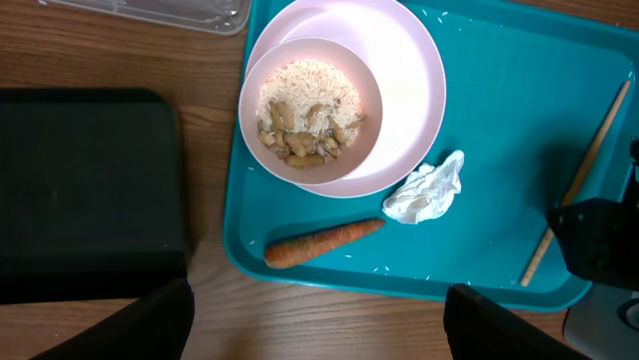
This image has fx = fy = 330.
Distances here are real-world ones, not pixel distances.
Between the point at (397, 255) and the point at (383, 342), what's the distance?
10.9 cm

At what distance from the camera does the point at (354, 41) appear?
29.9 cm

distance camera the point at (557, 263)
37.1 cm

Estimate how far from the lens the point at (261, 145) is.
28.9 cm

What's the length of the vector from the point at (261, 145) to the point at (328, 256)?
13.9 cm

Can you tell me which is farther away, the point at (383, 342) or the point at (347, 192)?
The point at (383, 342)

What is the distance between the camera and the point at (397, 255)?
35.2 cm

